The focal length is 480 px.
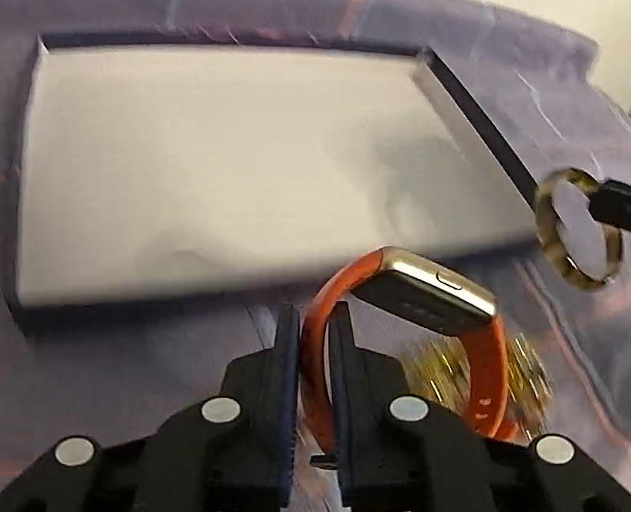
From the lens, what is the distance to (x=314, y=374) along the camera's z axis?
11.2 cm

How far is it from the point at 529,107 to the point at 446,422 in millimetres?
410

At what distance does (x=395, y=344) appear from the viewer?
0.221m

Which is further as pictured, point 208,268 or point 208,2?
point 208,2

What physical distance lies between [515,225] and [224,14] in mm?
276

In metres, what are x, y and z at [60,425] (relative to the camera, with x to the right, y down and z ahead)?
(-0.095, 0.067, 0.154)

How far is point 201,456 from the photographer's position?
66 millimetres

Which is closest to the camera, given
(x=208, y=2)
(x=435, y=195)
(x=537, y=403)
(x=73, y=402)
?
(x=73, y=402)

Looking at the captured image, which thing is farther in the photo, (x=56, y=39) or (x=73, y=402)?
(x=56, y=39)

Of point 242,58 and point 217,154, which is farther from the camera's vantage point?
point 242,58

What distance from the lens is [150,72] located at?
275mm

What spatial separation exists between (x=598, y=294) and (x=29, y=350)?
32.9 centimetres

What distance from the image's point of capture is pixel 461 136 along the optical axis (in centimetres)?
33.4

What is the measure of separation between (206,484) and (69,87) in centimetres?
26.6

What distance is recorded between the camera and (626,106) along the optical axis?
0.764 m

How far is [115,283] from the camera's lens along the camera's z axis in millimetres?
194

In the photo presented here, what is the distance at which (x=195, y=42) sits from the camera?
0.278 m

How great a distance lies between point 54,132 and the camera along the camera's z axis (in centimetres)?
22.8

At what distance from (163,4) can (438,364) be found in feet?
1.039

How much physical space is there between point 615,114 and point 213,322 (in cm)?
53.0

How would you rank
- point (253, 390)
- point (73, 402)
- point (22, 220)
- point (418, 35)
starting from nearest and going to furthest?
1. point (253, 390)
2. point (73, 402)
3. point (22, 220)
4. point (418, 35)

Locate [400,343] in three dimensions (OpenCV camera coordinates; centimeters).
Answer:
(4.0, 4.2, 22.3)

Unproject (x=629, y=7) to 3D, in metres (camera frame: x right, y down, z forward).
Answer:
(0.482, -0.359, 0.531)
